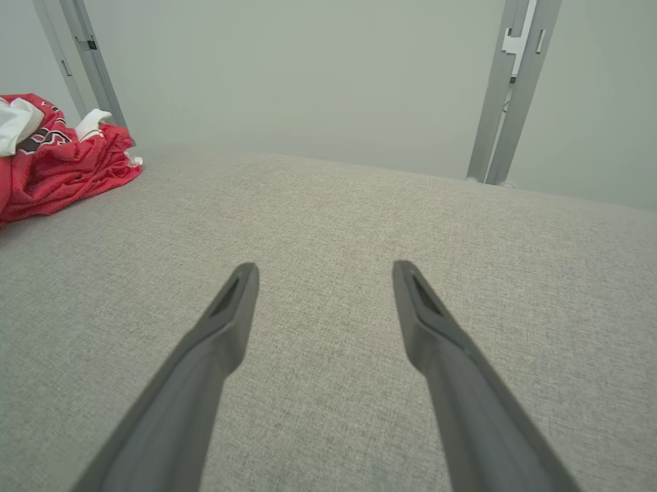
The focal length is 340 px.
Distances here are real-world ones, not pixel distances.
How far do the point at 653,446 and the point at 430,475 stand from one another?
114 mm

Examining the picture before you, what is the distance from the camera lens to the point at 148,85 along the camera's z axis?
2.838ft

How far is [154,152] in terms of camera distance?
0.524m

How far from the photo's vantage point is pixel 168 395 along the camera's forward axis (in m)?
0.063

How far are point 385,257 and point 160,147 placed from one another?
45.2 centimetres

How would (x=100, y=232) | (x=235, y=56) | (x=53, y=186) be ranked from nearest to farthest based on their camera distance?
(x=100, y=232) → (x=53, y=186) → (x=235, y=56)

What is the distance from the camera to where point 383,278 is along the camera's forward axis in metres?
0.261

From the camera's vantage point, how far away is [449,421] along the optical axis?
0.231 feet

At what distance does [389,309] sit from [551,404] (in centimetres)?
10.3

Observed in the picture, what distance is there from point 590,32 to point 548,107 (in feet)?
0.390

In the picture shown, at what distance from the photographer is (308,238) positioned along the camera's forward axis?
0.305 metres

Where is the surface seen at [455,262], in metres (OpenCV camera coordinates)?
(0.102, 0.013, 0.274)

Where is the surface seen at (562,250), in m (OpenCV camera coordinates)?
(0.195, 0.004, 0.286)

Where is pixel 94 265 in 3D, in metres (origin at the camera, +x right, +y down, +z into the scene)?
(-0.209, 0.018, 0.289)

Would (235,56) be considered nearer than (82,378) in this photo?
No

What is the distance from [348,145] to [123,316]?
624 mm

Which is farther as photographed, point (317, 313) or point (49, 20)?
point (49, 20)

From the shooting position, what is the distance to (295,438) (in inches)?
6.93

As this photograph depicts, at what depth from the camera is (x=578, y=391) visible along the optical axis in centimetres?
18.9

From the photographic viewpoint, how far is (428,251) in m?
0.287

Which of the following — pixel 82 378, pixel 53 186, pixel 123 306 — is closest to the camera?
pixel 82 378

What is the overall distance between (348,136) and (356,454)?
67.9cm

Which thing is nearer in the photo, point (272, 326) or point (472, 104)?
point (272, 326)
